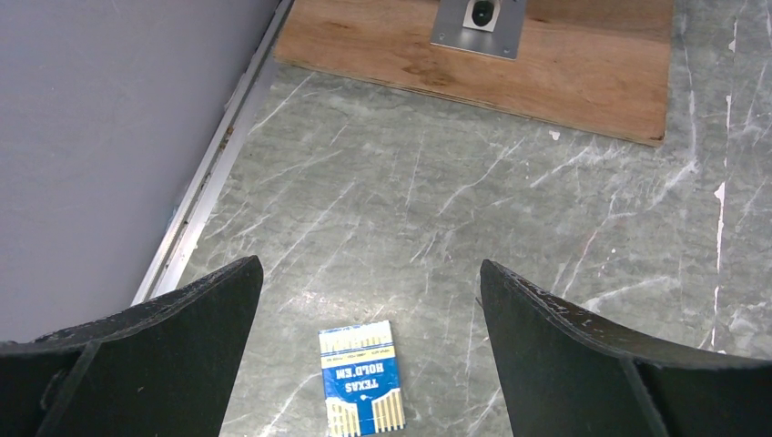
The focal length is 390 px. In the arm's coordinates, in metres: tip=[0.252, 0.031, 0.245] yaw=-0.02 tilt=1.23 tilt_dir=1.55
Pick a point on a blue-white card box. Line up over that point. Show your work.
Blue-white card box: at (361, 379)
Going straight down, the gripper lands at: (375, 320)
Offset right in the picture ~ -0.010 m
Offset up in the picture ~ -0.049 m
Picture right, in the arm's axes = (cos(yaw), sin(yaw)) = (cos(-0.02), sin(-0.02)) = (1.000, -0.020)
Picture up, in the arm's axes = (-sin(yaw), cos(yaw)) = (0.020, 1.000)
Move = offset right * picture right + offset up * picture up = -0.010 * (1.000, -0.020) + (-0.049) * (0.020, 1.000) = (-0.011, -0.049) m
New position = tip + move = (0.252, 0.031) + (-0.011, -0.049) = (0.241, -0.018) m
Length of the move = sqrt((-0.011)**2 + (-0.049)**2) = 0.050 m
Already lined up (within 0.02 m)? 0.050 >= 0.02, so no
